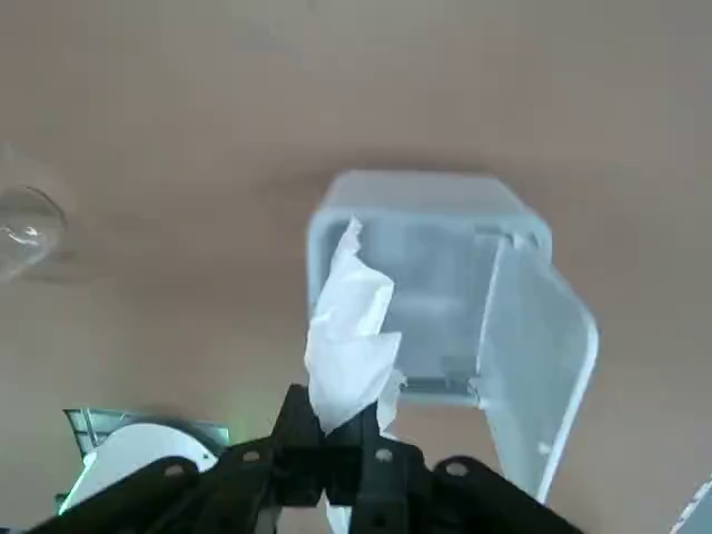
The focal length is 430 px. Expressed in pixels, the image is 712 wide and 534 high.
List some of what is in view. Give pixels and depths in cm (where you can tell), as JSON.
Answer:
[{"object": "white tissue", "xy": [350, 322]}, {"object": "grey-white bin", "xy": [422, 189], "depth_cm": 30.9}]

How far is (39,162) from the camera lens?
1.235ft

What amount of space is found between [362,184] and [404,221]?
7.8 cm

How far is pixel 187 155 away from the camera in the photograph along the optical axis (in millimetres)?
365

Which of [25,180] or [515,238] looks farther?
[25,180]

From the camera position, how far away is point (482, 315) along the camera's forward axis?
1.044ft

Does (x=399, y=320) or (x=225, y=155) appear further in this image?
(x=399, y=320)

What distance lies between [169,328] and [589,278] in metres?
0.420

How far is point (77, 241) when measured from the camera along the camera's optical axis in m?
0.411

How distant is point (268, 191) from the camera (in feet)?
1.235

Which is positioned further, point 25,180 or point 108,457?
point 108,457

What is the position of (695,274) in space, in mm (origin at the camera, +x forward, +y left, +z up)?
(389, -307, -3)

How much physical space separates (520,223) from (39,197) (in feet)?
1.353

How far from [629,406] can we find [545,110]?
0.339 meters

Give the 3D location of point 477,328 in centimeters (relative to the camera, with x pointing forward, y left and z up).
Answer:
(32.7, -9.0, -4.4)

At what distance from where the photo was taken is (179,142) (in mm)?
361

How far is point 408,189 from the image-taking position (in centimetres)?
30.8

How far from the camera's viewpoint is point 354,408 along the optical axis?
130 mm
